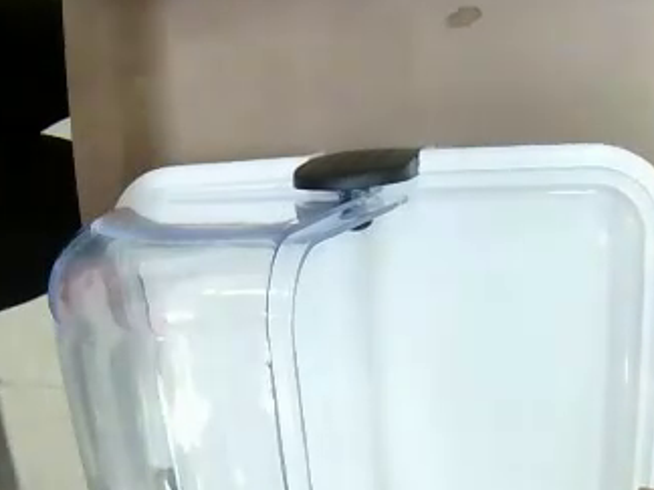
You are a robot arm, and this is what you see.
Question: Depth of point [495, 301] from the viewer (millimetres)?
Answer: 371 millimetres

Question: So how far away from us is point [400, 307] in this picture (millimetres)?
Answer: 387 millimetres

Question: Does point [372, 232] sit beyond the 900 millimetres mark from the camera? Answer yes or no.
Answer: No

Question: How far from the camera would you say point [463, 23] is (millimetres)?
Answer: 355 millimetres

Question: Next: point [529, 172] or point [271, 388], which is closer to the camera?
Answer: Point [271, 388]

Question: Quick one: depth of point [162, 335] (millimetres)?
Answer: 225 millimetres

Question: How far is point [400, 307] located from point [529, 172] (millimetres)?
Answer: 103 millimetres

